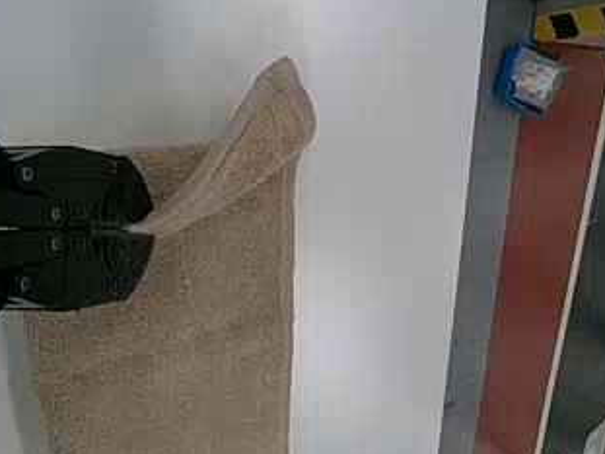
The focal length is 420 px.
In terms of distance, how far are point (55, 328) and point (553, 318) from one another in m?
2.988

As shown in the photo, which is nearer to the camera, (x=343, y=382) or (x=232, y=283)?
(x=232, y=283)

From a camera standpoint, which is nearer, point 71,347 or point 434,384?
point 71,347

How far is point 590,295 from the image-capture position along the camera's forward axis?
9.467ft

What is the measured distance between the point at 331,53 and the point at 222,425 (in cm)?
27.0

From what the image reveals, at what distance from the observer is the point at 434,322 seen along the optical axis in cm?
42.7

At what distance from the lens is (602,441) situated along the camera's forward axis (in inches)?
150.98

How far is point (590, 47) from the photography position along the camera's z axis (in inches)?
83.27

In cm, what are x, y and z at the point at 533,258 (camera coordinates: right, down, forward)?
(125.6, 16.9, 229.6)

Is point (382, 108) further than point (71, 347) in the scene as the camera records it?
Yes

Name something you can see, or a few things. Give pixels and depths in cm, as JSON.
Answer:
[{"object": "towel", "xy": [195, 338], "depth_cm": 26.9}]

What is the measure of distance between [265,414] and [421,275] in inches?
7.38

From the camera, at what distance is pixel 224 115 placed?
25.2 cm

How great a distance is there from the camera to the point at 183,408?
276 millimetres

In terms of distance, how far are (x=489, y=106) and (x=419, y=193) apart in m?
1.594

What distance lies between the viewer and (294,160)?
0.277m

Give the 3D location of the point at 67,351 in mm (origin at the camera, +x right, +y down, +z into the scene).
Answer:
(-127, 67, 224)

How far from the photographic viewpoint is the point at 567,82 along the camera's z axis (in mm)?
2061
